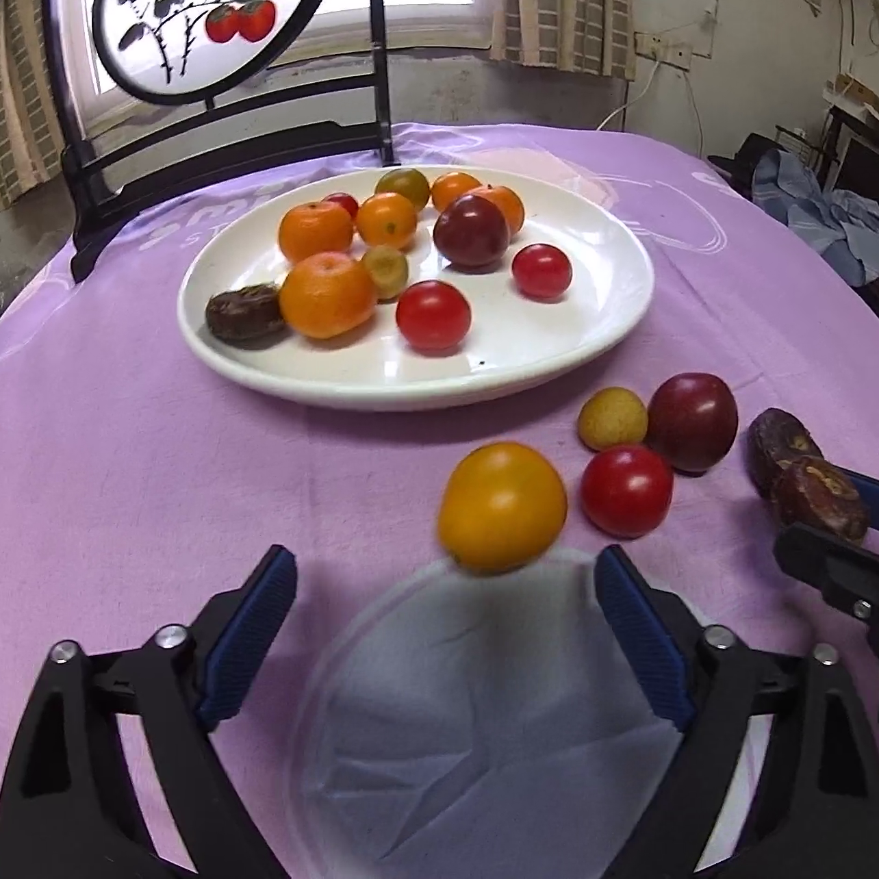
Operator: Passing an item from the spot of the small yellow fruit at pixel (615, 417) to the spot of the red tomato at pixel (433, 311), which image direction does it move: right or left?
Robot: Left
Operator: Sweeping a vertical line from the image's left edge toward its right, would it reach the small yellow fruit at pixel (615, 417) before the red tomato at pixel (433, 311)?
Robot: No
